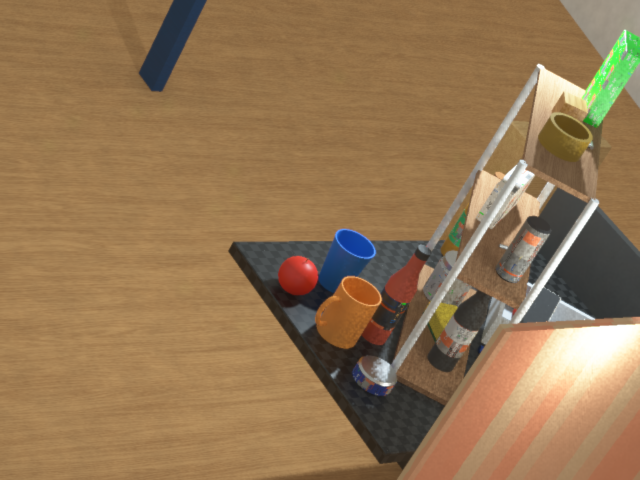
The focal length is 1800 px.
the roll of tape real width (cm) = 9
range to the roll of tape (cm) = 336
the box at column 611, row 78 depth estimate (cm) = 351
